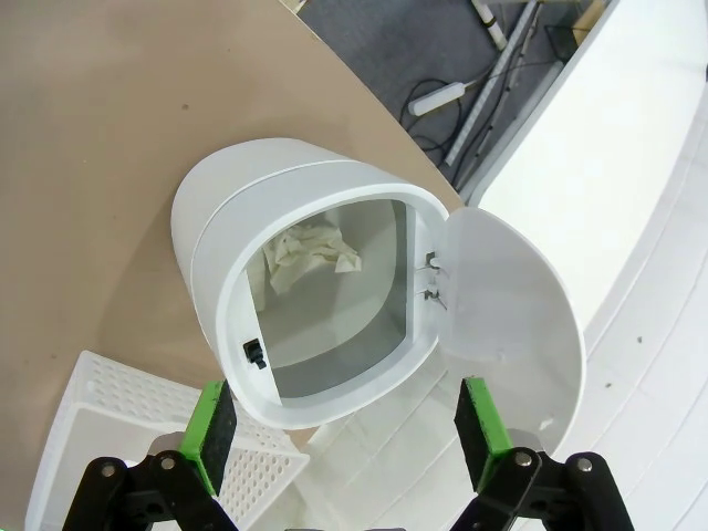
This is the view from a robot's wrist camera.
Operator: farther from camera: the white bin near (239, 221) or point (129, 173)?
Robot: Point (129, 173)
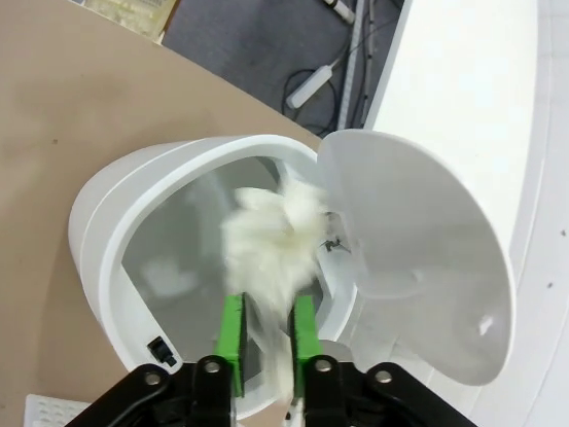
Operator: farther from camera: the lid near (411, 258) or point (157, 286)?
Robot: Point (157, 286)
